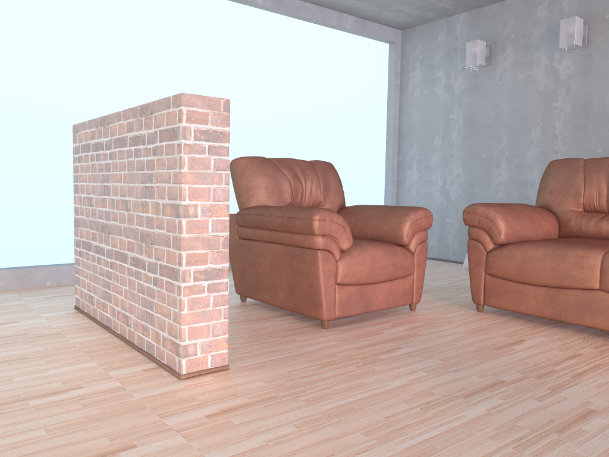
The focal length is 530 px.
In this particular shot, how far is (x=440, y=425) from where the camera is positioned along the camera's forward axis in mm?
1627

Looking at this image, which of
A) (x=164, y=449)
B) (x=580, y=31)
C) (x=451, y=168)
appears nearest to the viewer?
(x=164, y=449)

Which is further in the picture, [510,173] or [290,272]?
[510,173]

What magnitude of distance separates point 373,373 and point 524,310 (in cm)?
128

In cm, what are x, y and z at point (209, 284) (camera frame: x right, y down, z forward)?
(-37, 21, 202)

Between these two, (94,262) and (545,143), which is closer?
(94,262)

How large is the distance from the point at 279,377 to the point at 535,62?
154 inches

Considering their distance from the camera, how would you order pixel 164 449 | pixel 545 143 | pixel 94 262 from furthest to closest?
pixel 545 143
pixel 94 262
pixel 164 449

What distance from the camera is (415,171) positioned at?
5.71 meters

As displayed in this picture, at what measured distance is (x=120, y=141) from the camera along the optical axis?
7.87ft

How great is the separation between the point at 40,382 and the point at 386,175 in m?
4.56

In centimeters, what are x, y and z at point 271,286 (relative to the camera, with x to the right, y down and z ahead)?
(-19, 33, 300)

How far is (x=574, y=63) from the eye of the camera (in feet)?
14.3

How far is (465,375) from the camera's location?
81.6 inches

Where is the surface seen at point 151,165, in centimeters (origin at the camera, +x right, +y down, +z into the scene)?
(-62, -26, 213)

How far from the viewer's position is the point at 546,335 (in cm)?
268

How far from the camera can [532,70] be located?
464 cm

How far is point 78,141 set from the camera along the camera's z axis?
2.92 meters

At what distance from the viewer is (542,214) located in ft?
11.1

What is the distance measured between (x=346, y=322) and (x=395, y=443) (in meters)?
1.36

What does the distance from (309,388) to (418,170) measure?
4.13 m

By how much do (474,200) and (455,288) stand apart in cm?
150
